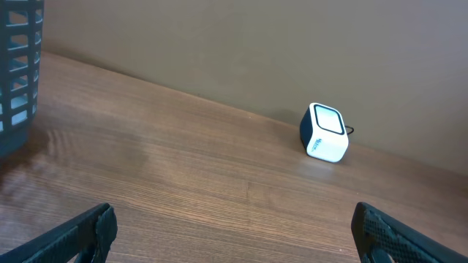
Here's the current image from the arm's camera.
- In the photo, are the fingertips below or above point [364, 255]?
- above
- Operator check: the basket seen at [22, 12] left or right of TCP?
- left
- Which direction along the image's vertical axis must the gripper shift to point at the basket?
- up
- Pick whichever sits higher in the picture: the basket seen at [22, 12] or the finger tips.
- the basket seen at [22, 12]
